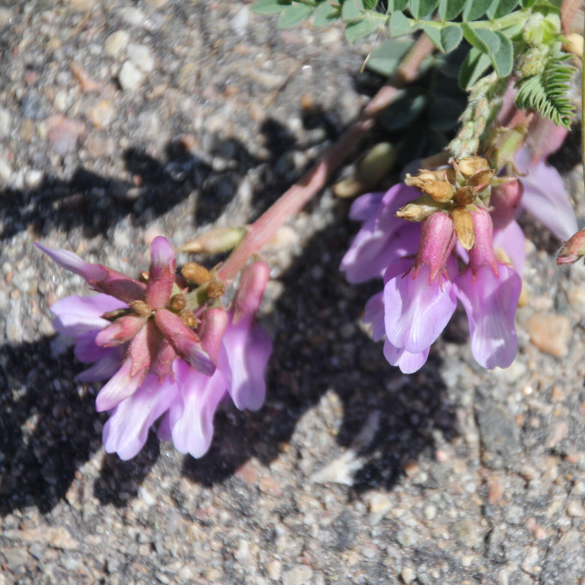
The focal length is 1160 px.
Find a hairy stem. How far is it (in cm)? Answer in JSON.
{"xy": [323, 165], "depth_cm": 18.9}
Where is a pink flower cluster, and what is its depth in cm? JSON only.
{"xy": [441, 273], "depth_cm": 15.8}
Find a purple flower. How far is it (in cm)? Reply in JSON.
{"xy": [163, 352], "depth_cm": 16.2}
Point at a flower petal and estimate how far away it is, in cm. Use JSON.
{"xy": [491, 313], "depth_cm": 16.2}
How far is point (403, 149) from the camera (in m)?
0.194
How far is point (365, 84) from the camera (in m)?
0.205
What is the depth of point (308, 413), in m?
0.203
